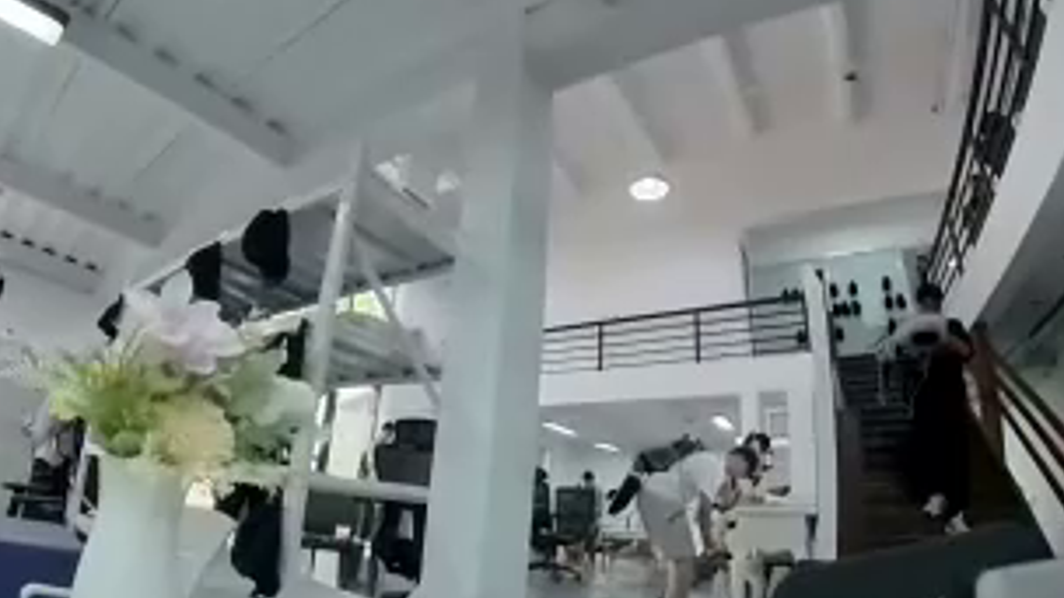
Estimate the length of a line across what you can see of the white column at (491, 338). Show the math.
Real size: about 29.8 cm
Edge pixels: (445, 334), (539, 343)
Apparent size = sqrt((539 - 445)^2 + (343 - 334)^2) = 94 px
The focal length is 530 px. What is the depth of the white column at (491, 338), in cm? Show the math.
Distance from the camera = focal length * real size / apparent size = 530 * 29.8 / 94 = 168.0 cm
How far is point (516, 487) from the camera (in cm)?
153.3
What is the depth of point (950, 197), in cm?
449.6
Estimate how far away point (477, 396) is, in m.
1.533
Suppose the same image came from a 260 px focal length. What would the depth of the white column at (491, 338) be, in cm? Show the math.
Distance from the camera = focal length * real size / apparent size = 260 * 29.8 / 94 = 82.4 cm
